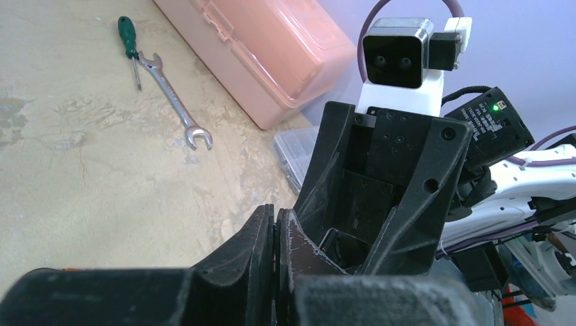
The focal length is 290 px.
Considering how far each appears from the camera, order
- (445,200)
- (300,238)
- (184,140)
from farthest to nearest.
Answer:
(184,140) → (445,200) → (300,238)

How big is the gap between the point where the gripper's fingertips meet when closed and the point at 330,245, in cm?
8.3

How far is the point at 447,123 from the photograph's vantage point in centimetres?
17.2

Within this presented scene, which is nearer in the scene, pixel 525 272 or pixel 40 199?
pixel 40 199

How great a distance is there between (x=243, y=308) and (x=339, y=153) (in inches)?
6.21

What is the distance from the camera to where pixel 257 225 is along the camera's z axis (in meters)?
0.110

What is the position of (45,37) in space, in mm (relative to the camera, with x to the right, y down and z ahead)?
(-384, -199, 449)

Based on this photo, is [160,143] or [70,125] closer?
[70,125]

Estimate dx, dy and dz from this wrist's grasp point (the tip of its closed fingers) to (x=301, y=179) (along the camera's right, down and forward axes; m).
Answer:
(0.025, 0.004, 0.441)

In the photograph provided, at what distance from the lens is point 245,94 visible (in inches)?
23.74

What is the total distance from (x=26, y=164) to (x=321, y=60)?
0.446 metres

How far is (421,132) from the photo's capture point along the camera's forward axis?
0.609ft

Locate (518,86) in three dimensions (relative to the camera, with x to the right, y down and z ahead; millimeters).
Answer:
(432, -151, 551)

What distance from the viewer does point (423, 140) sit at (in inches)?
7.26

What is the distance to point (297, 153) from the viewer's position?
0.610 m

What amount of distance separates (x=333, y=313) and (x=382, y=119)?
18.6 centimetres

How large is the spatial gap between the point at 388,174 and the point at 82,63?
511mm

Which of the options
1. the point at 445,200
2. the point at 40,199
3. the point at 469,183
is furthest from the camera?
the point at 40,199

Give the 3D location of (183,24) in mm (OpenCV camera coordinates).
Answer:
(-230, -297, 608)

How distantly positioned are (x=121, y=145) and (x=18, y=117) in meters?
0.119

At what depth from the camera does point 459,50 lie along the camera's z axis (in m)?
0.183

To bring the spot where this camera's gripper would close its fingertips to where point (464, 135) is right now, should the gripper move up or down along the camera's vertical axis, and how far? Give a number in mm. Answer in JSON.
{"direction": "up", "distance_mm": 41}

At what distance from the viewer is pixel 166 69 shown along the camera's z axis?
1.849ft

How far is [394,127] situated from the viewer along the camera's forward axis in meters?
0.195

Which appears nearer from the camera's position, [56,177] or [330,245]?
[330,245]

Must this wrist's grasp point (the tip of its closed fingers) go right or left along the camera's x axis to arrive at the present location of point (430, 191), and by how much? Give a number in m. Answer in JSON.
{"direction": "right", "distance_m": 0.087}

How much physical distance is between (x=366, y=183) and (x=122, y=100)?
441 millimetres
